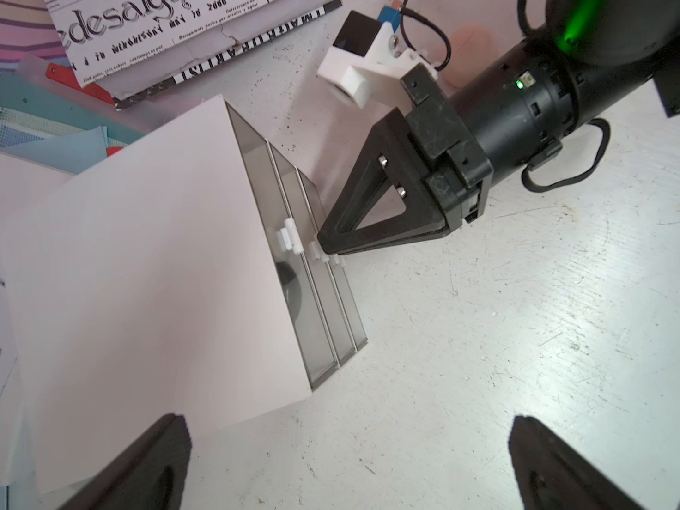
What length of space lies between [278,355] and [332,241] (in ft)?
0.259

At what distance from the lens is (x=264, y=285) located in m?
0.157

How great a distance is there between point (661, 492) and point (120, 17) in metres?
0.572

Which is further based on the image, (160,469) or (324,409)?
(324,409)

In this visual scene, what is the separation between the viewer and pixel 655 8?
10.8 centimetres

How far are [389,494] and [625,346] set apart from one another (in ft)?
0.738

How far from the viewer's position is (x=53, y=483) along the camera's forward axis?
17.9 cm

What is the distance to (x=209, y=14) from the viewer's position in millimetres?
290

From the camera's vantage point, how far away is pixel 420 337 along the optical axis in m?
0.270

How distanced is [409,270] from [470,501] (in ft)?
0.611

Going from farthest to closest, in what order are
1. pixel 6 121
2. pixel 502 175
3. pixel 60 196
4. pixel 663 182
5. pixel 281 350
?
pixel 6 121 → pixel 663 182 → pixel 60 196 → pixel 502 175 → pixel 281 350

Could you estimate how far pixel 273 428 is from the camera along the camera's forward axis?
29.7 centimetres

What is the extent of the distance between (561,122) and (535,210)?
11.5 cm

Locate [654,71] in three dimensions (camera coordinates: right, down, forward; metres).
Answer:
(0.170, -0.093, 0.155)

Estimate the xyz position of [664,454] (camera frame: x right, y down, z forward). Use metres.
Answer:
(0.245, 0.141, 0.214)

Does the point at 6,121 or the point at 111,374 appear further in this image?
the point at 6,121

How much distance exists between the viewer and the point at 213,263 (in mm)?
166

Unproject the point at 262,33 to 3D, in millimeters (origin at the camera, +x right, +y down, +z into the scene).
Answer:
(-77, -210, 323)

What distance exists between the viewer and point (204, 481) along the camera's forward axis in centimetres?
31.0

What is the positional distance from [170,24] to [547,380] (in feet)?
1.424

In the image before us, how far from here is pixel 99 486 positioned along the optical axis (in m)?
0.067

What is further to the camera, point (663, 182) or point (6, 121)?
point (6, 121)

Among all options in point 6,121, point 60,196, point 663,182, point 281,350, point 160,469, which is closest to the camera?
point 160,469
